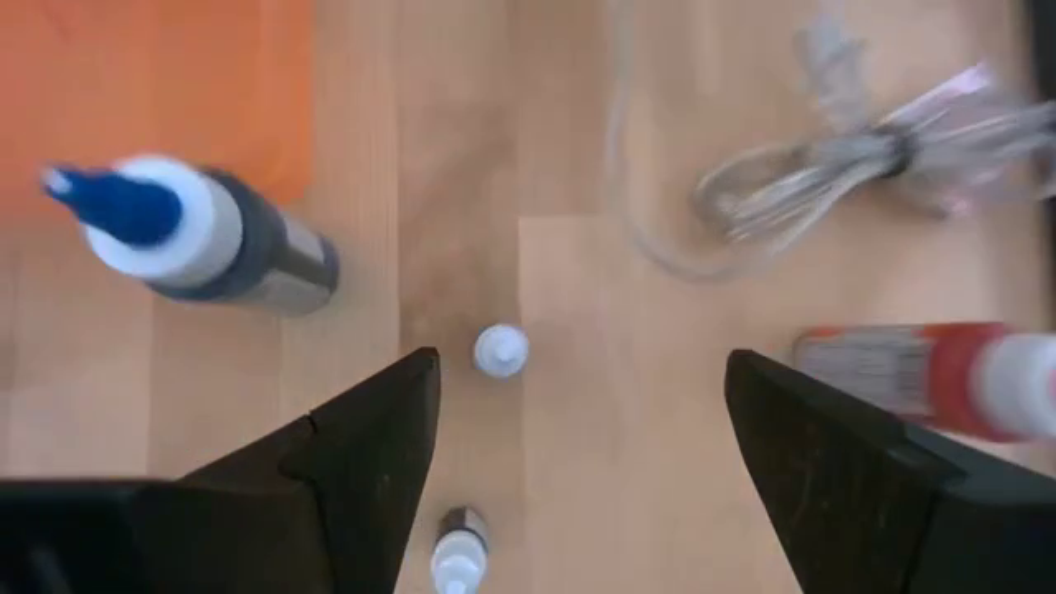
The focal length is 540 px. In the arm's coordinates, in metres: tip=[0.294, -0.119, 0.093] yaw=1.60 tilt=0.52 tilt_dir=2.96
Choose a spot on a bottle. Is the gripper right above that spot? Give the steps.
Bottle: pixel (962, 377)
Going straight down, the gripper lands at: (522, 383)
Gap right in the image ≈ 0.113 m
Gap up in the image ≈ 0.002 m
Image right, in the arm's axes = (cos(yaw), sin(yaw)) = (cos(1.60), sin(1.60)) = (-0.029, 1.000)
Image up, in the arm's axes = (-sin(yaw), cos(yaw)) = (-1.000, -0.029)
Move = gap right × image right + gap up × image up = 0.113 × (-0.029, 1.000) + 0.002 × (-1.000, -0.029) = (-0.005, 0.113) m
New position = tip + move = (0.294, -0.119) + (-0.005, 0.113) = (0.289, -0.006) m
Distance to move = √((-0.005)² + 0.113²) = 0.113 m
Lined up (within 0.02 m)? 0.113 ≥ 0.02, so no
